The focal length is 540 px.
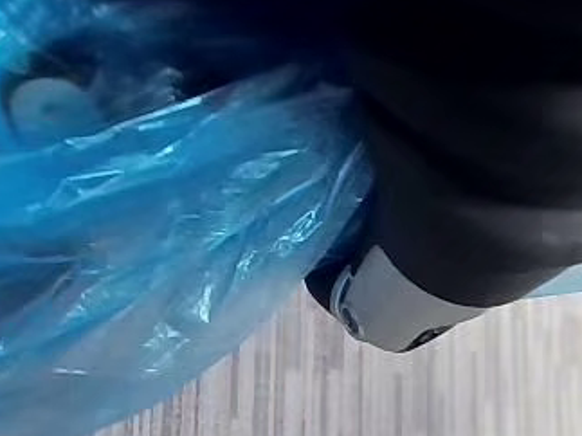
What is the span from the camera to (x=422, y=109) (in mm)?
84

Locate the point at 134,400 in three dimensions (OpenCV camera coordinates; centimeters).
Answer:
(-3.5, 4.1, 12.1)

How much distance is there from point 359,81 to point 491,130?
0.021 metres

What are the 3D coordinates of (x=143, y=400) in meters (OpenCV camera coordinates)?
(-0.032, 0.040, 0.120)

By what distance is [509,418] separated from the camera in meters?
1.355

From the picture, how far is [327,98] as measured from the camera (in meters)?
0.071

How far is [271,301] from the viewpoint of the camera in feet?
0.368

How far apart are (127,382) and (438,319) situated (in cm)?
6.9

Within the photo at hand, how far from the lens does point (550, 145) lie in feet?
0.261

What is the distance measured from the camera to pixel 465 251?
9.3 centimetres

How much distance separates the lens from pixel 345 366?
96.0 cm

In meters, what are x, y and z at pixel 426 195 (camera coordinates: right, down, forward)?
(0.021, -0.004, 0.085)

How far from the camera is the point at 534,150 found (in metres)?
0.081

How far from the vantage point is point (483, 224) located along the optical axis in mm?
82
